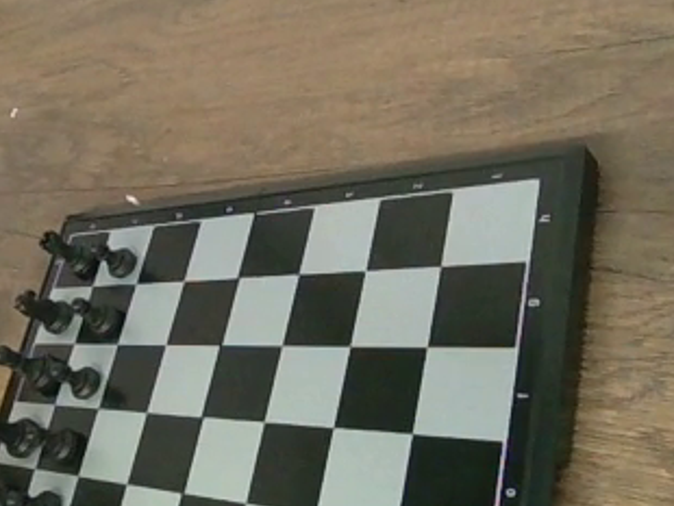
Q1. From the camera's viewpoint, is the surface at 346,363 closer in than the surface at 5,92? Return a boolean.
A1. true

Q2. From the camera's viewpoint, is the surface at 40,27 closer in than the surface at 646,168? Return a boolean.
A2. false

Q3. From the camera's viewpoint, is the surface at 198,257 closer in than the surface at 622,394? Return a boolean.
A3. false

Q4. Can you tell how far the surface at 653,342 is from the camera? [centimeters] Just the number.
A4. 28.6

